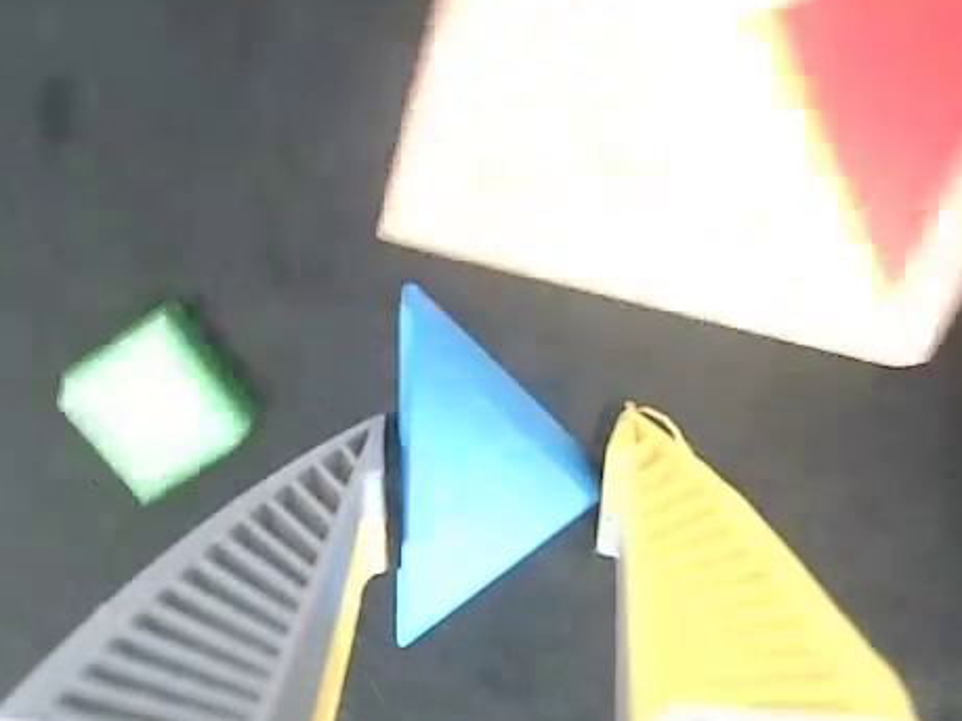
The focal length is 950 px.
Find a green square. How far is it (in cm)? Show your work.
Location: (158, 402)
Opposite edges: (94, 448), (231, 351)
Apparent size = sqrt((231 - 94)**2 + (448 - 351)**2) = 168 px
Actual size ~ 4.3 cm
Distance = focal length * actual size / apparent size = 950 * 4.3 / 168 = 24.3 cm
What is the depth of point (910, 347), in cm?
20.9
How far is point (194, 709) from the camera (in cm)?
8.0
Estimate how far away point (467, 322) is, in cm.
22.4
